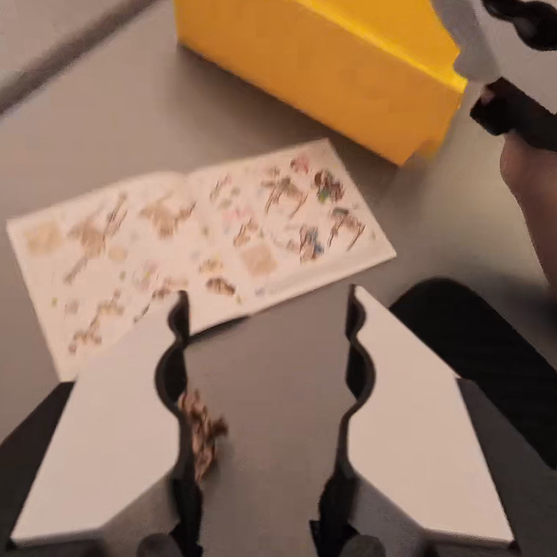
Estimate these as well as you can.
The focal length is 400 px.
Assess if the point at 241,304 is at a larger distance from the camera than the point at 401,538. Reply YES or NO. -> YES
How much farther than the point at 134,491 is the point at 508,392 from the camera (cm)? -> 26.6 centimetres
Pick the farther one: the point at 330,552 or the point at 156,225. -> the point at 156,225
